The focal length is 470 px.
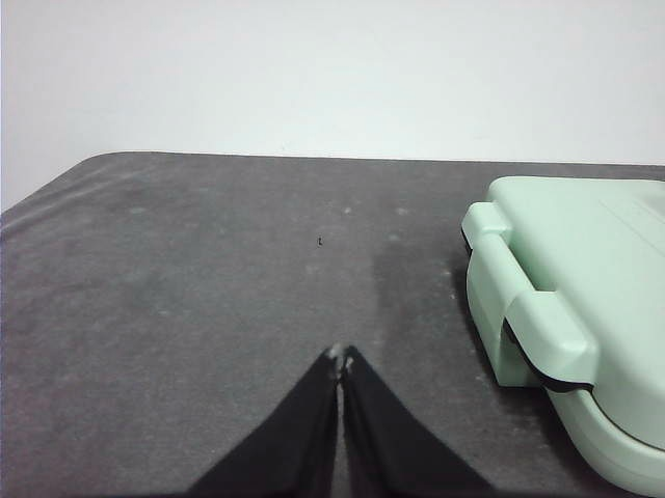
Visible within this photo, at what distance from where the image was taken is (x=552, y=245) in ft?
0.967

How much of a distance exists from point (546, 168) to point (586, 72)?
14.0 centimetres

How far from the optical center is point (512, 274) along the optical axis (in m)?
0.289

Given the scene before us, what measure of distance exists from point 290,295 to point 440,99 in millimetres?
428

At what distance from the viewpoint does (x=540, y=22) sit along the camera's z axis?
2.080 feet

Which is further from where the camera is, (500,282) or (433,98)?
(433,98)

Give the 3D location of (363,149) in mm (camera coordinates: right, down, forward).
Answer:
(35, -152, 717)

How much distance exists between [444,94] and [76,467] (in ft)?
2.029

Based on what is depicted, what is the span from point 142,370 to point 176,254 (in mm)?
158

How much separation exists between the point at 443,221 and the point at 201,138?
1.284ft

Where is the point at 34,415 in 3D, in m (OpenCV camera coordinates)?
(-0.179, 0.097, 0.277)

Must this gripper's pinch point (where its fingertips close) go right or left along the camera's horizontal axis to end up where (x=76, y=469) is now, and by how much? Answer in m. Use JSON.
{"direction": "left", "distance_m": 0.139}

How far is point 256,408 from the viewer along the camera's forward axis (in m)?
0.285

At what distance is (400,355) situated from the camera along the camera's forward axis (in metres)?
0.330

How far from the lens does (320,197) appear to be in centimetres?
58.3

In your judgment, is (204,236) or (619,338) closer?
(619,338)

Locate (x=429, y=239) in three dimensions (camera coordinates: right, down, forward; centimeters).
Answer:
(9.2, -1.1, 48.8)

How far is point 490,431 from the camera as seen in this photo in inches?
10.80

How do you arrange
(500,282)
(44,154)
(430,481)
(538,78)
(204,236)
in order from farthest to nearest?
(44,154)
(538,78)
(204,236)
(500,282)
(430,481)

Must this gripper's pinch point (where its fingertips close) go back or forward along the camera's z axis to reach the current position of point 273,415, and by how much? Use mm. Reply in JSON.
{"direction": "back", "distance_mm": 35}

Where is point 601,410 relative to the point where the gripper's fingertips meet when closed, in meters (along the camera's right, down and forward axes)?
(0.121, 0.046, 0.099)

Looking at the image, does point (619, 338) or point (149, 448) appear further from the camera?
point (149, 448)

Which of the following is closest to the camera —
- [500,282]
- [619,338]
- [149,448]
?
[619,338]

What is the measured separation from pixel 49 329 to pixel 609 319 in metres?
0.363

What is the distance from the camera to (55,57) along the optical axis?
653 mm

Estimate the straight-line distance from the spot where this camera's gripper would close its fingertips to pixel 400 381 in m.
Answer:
0.197

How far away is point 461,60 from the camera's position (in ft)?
2.158
